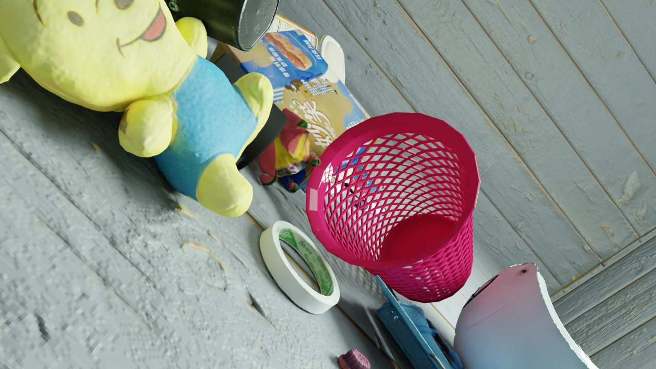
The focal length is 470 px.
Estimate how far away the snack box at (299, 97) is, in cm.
63.4
